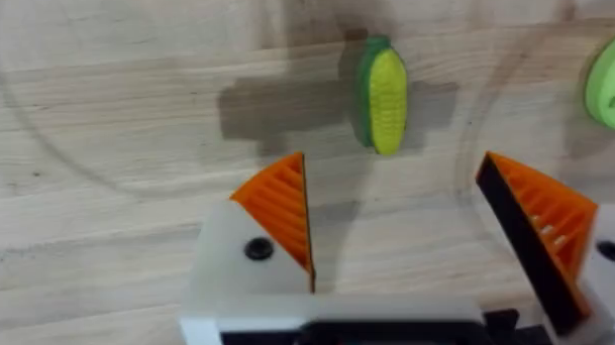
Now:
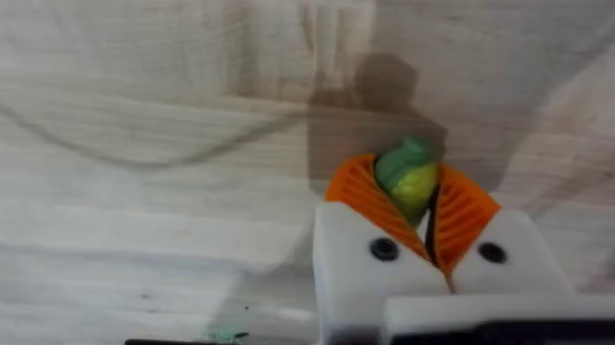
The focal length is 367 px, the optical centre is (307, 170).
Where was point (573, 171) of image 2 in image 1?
[498, 59]
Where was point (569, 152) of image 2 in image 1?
[489, 44]
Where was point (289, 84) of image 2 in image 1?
[291, 33]
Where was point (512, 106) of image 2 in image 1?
[440, 18]
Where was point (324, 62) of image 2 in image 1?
[311, 12]
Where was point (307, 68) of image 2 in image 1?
[301, 18]
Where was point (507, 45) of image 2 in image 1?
out of view
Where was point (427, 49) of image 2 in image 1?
out of view
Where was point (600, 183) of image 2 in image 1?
[520, 64]
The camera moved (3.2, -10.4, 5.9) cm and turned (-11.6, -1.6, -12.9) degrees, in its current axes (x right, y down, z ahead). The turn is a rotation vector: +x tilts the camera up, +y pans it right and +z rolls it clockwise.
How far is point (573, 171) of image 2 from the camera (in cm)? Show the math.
Same point in image 1: (498, 59)
Lens distortion: small
Corrected for the turn = (498, 59) rotated by (11.6, 1.6, 12.9) degrees = (557, 22)
Parallax in y = 22 − 171 = -149 px
Pixels from centre = 22 − 170 = -148 px
Depth = (focal length × move down − pixels from centre × move ahead) / parallax = (367 × (-10.4) − (-148) × 5.9) / (-149) = (-3816.8 − (-873.2)) / (-149) = -2943.6 / (-149) = 19.8 cm
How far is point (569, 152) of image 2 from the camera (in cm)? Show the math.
Same point in image 1: (489, 44)
Lens distortion: small
Corrected for the turn = (489, 44) rotated by (11.6, 1.6, 12.9) degrees = (553, 3)
Parallax in y = 3 − 152 = -149 px
Pixels from centre = 3 − 170 = -167 px
Depth = (focal length × move down − pixels from centre × move ahead) / parallax = (367 × (-10.4) − (-167) × 5.9) / (-149) = (-3816.8 − (-985.3)) / (-149) = -2831.5 / (-149) = 19.0 cm
